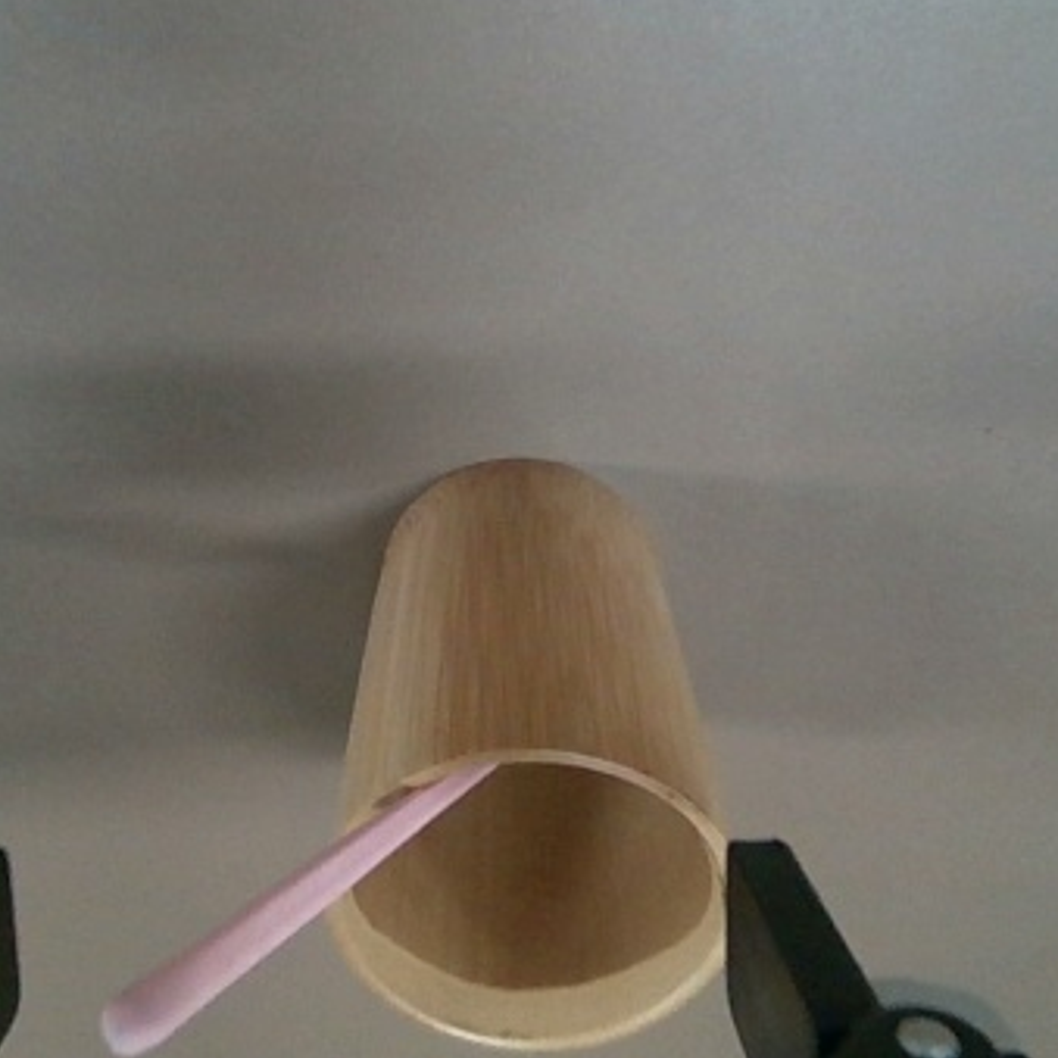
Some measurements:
What would you say the width of the wooden cup is? Reply in plain English. Answer: 72 millimeters, roughly.
Figure out the length of the wooden cup. Reply in plain English. Answer: It measures roughly 140 millimeters.
How do the wooden cup and the pink stick compare, which is closer to the camera? Reply in plain English. Answer: It looks like the pink stick is nearer.
